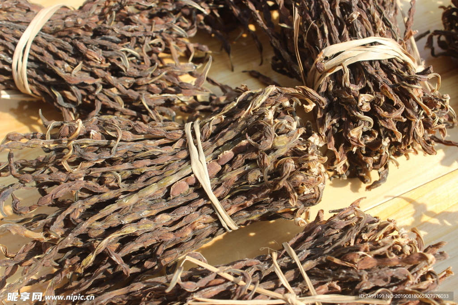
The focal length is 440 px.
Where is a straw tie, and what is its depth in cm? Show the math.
Position in the image: (357, 56)
Edges: (311, 65), (403, 48)
Apparent size = √((403 - 311)² + (65 - 48)²) = 94 px
True size ≈ 5.0 cm
Depth = focal length × true size / apparent size = 440 × 5.0 / 94 = 23.4 cm
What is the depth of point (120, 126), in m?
0.227
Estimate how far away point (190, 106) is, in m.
0.273
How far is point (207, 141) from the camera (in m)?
0.222
